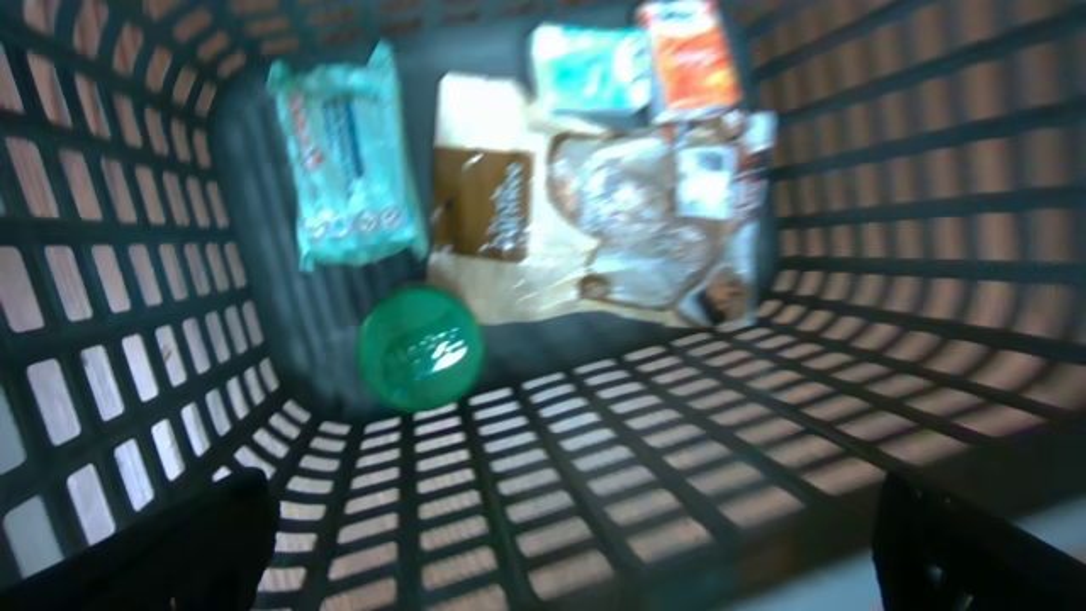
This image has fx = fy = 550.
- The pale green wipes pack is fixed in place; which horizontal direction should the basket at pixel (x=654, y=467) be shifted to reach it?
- Left.
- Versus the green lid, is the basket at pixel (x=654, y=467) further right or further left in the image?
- Right.
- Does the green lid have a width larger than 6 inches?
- No.
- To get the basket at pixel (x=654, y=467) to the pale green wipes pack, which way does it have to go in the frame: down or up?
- Up.
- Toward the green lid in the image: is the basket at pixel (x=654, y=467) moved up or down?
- Up.
